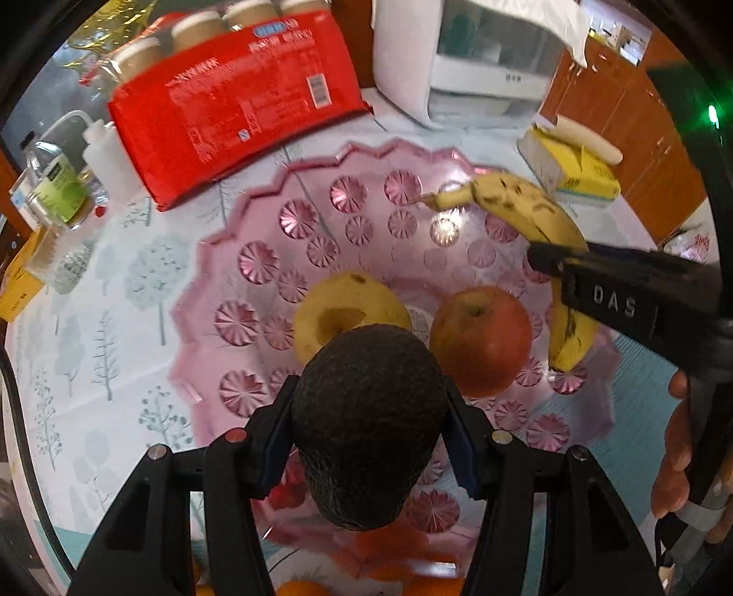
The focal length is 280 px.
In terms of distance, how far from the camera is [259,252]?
0.17 meters

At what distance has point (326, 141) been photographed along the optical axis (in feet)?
0.97

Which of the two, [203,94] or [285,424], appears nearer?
[285,424]

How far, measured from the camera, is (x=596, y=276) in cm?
7.4

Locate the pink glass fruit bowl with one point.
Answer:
[256,266]

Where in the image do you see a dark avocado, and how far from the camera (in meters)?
[366,422], 0.076 meters

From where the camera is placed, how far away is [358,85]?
10.92 inches

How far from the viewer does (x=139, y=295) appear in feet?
0.69

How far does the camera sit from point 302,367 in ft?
0.57

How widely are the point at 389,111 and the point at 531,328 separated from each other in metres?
0.35

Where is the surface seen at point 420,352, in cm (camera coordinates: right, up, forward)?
(1.9, -1.4, 9.4)

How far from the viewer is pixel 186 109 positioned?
7.00 inches

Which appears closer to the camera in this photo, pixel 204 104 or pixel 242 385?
pixel 242 385

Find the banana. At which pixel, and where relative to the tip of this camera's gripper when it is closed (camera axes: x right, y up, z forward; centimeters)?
(527, 216), offset (10.1, 9.3, 1.6)

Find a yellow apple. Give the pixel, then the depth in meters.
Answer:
(338, 307), 0.146 meters

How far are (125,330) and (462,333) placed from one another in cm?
28.5

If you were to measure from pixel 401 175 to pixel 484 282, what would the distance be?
10.7cm

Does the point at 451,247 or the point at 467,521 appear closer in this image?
the point at 467,521

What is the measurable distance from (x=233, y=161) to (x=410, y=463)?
0.31 metres

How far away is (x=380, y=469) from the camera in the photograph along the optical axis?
0.08m

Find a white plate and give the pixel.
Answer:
[286, 562]

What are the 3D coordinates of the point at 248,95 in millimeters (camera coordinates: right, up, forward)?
(-119, 219, 207)

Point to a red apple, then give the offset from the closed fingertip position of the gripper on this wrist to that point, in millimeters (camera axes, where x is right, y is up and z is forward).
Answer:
(481,339), offset (63, 19, 12)
